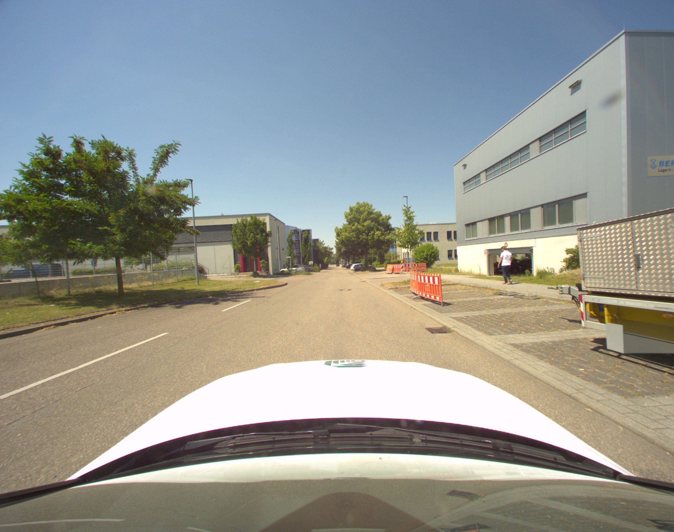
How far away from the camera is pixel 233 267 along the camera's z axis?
1569 inches

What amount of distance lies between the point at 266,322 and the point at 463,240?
28018mm

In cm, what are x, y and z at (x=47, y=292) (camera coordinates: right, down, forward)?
(-1325, 123, 1137)

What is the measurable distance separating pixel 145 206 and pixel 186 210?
2.31 m

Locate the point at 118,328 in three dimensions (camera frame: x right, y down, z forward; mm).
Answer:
(-6313, 1786, 7126)

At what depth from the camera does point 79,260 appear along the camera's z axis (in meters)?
10.9

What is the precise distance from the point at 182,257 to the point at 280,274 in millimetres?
16064

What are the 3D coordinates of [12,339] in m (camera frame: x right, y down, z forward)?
(-7.74, 1.73, 5.94)

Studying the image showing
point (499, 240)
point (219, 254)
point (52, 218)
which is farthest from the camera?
point (219, 254)

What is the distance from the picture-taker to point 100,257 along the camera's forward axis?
935 cm

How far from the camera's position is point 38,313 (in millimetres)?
8499

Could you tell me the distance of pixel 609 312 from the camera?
381 cm

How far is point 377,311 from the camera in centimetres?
839

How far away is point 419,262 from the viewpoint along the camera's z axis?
34.0 metres

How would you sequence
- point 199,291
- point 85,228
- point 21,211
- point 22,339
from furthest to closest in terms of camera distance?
1. point 199,291
2. point 85,228
3. point 21,211
4. point 22,339

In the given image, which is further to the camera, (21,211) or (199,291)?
(199,291)

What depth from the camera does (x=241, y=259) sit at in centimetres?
3933

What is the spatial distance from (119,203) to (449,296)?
48.4 ft

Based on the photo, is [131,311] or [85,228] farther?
[85,228]

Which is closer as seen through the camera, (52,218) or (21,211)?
(21,211)

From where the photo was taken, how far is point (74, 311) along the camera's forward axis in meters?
8.92

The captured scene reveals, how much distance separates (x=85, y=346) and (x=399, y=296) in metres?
10.5

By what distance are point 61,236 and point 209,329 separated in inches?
326
